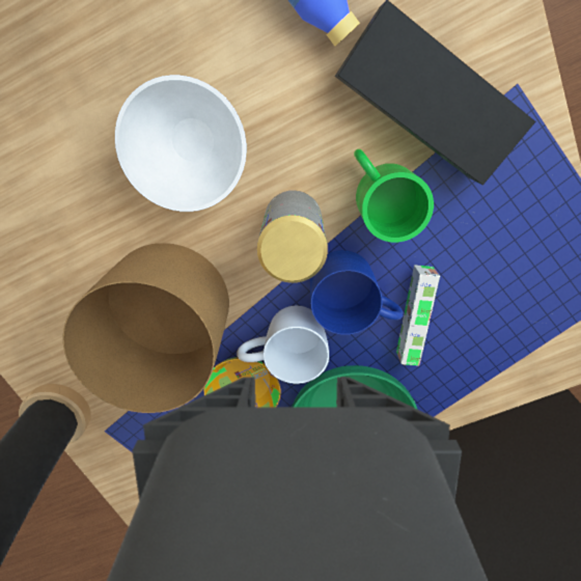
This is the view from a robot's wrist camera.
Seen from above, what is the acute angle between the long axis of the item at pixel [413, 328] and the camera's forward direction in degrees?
3 deg

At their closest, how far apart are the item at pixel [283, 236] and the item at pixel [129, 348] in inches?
3.1 in

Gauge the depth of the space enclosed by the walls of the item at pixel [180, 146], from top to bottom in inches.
2.3 in

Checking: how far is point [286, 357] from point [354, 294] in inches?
4.7 in

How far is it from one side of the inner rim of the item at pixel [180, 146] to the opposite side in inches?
4.7 in

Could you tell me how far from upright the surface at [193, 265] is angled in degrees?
1 deg

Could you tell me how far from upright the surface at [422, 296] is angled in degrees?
89 deg

